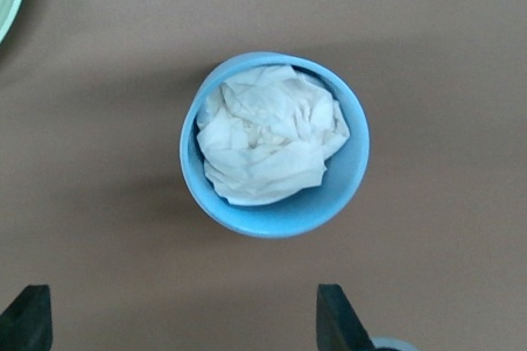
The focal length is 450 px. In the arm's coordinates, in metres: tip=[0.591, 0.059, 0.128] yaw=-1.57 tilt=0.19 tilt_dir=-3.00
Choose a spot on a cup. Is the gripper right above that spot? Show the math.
Cup: at (311, 206)
Going straight down, the gripper lands at: (191, 162)
Offset right in the image: about 0.057 m
Offset up in the image: about 0.010 m (measured parallel to the ground, though from here the point appears below the landing spot)
Image right, in the arm's axes = (cos(yaw), sin(yaw)) = (cos(-1.57), sin(-1.57)) = (0.001, -1.000)
Image up, in the arm's axes = (-sin(yaw), cos(yaw)) = (1.000, 0.001)
Move = offset right * image right + offset up * image up = 0.057 * (0.001, -1.000) + 0.010 * (1.000, 0.001) = (0.010, -0.057) m
Goal = tip + move = (0.591, 0.059) + (0.010, -0.057) = (0.601, 0.002) m
Length of the move = sqrt(0.010^2 + (-0.057)^2) = 0.058 m
Lined up (within 0.02 m)? 0.058 >= 0.02, so no
